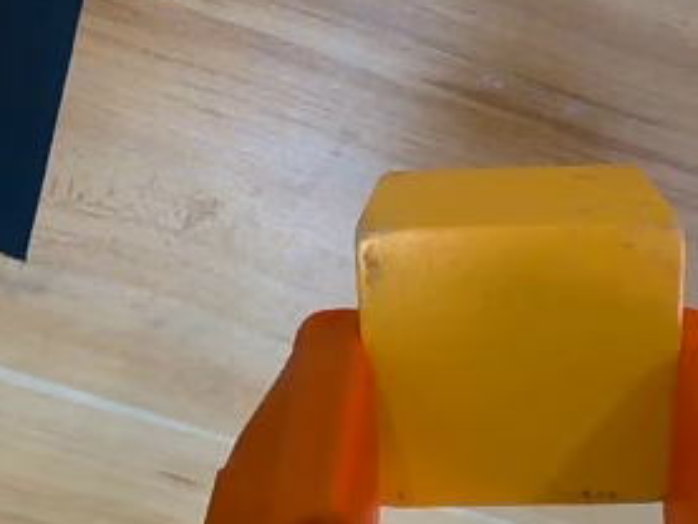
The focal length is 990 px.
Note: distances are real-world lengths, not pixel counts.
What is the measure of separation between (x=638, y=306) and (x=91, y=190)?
0.142m

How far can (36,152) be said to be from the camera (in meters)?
0.226

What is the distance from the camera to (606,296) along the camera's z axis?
12.1cm

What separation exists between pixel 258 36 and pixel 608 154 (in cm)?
7.9

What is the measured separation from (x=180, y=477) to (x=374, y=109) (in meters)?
0.102

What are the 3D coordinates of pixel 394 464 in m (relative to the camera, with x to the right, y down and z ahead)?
(0.006, 0.028, 0.135)

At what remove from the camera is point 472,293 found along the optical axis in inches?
4.88

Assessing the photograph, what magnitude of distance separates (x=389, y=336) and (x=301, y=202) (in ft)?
0.321

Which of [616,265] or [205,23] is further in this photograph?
[205,23]

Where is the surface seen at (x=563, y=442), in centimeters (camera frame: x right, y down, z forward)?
(2.9, 2.4, 12.9)

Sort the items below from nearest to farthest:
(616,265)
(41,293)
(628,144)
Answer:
(616,265), (628,144), (41,293)

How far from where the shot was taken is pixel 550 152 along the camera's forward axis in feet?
0.695

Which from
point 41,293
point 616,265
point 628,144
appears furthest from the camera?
point 41,293

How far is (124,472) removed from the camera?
24.8 cm

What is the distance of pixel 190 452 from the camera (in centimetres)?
24.4

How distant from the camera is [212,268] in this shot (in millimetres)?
229

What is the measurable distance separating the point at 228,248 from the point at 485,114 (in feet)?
0.213

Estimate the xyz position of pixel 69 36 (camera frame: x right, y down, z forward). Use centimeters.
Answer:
(-5.8, -4.7, 21.8)

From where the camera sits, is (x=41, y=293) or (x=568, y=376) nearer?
(x=568, y=376)

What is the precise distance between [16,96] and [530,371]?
0.144m

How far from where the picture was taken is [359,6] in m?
0.208

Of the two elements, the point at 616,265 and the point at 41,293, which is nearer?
the point at 616,265

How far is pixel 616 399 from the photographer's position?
0.126 m
